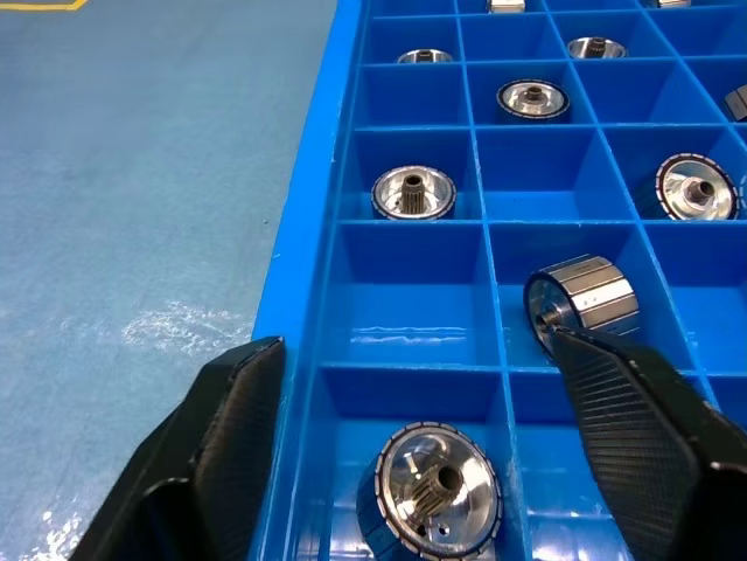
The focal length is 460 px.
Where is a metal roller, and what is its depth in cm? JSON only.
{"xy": [428, 503], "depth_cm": 11.9}
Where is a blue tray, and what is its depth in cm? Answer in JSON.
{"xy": [398, 316], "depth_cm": 18.4}
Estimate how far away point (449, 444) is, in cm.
12.6
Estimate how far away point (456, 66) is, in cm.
22.0
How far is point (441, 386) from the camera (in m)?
0.14
